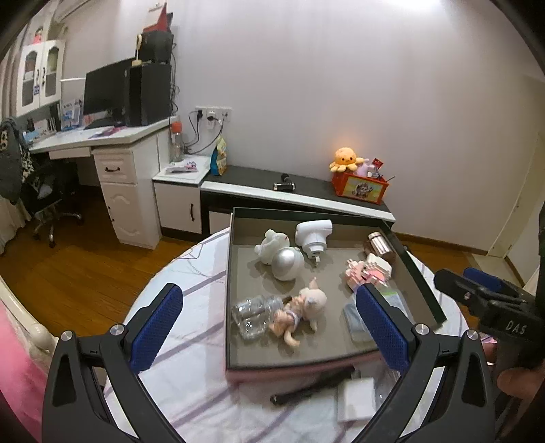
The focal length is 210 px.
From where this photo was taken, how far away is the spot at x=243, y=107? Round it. 116 cm.
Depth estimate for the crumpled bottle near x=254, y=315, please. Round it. 23 cm.
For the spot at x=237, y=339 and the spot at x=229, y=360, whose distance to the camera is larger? The spot at x=237, y=339.
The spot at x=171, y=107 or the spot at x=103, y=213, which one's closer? The spot at x=171, y=107.
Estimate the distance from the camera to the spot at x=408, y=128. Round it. 112 cm.
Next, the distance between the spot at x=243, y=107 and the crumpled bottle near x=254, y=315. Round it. 126 cm.
